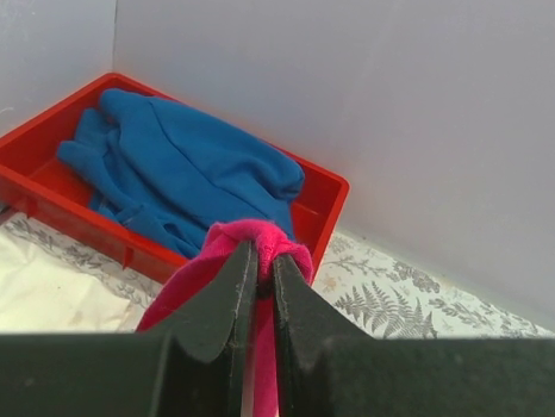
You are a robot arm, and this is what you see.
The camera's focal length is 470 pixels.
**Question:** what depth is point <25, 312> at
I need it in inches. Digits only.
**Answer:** 18.3

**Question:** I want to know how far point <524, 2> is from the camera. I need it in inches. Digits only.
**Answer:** 20.9

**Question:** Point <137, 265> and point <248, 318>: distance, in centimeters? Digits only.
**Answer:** 51.1

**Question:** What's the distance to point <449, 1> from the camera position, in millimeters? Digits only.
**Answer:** 553

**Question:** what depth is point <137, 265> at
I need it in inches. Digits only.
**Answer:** 22.9

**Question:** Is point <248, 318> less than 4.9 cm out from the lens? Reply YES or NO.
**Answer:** NO

